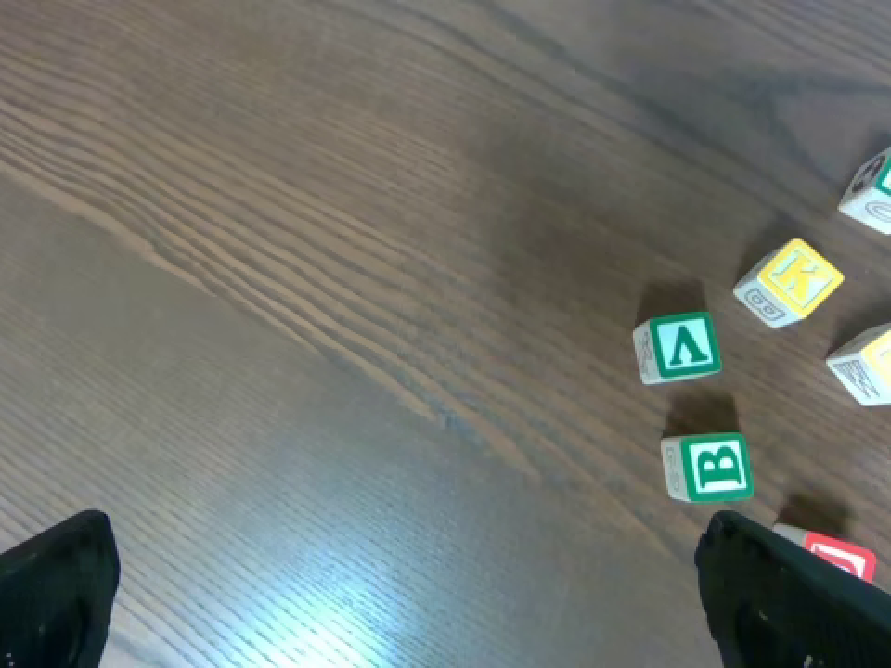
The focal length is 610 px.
The physical width of the yellow block at <799, 277> comes out to 31 millimetres.
From the viewpoint of this photo, the yellow block at <799, 277> is 292 millimetres away.
Measured point to point, the pale block at <890, 364> and the yellow block at <799, 277> are 56 millimetres apart.
